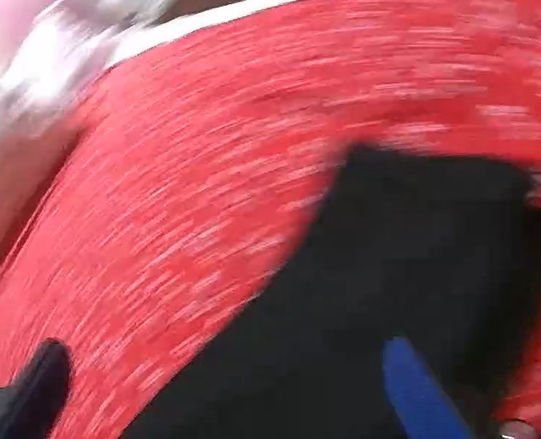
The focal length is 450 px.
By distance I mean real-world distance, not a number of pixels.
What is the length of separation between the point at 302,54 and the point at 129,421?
1.189 ft

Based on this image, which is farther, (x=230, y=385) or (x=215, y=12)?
(x=215, y=12)

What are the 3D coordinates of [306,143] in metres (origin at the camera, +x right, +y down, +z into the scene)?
(0.029, -0.059, 0.349)

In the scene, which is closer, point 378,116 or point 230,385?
point 230,385

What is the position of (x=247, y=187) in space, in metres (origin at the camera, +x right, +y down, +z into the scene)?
(-0.019, -0.027, 0.375)

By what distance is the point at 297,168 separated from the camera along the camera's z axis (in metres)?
0.341

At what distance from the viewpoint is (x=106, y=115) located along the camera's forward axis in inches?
39.05

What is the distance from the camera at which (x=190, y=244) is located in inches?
15.12

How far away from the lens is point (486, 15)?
26.1cm

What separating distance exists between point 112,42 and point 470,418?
5.302ft

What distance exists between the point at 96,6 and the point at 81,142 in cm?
85.1

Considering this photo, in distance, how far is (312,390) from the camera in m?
0.198

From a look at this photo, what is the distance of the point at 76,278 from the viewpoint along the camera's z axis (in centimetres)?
53.9

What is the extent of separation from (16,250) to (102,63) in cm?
78.6

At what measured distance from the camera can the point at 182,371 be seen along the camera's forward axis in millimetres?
268

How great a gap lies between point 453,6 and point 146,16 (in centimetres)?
147.9

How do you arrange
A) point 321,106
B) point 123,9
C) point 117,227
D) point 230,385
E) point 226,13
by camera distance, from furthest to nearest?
point 123,9
point 226,13
point 117,227
point 321,106
point 230,385

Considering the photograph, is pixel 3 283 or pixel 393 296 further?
pixel 3 283

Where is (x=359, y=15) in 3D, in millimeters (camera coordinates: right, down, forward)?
(88, -193, 394)

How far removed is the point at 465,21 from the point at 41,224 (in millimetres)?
871

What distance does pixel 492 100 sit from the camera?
0.221m

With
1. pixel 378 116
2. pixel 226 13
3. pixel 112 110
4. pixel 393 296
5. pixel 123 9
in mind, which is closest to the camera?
pixel 393 296

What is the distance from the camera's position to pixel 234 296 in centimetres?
30.8
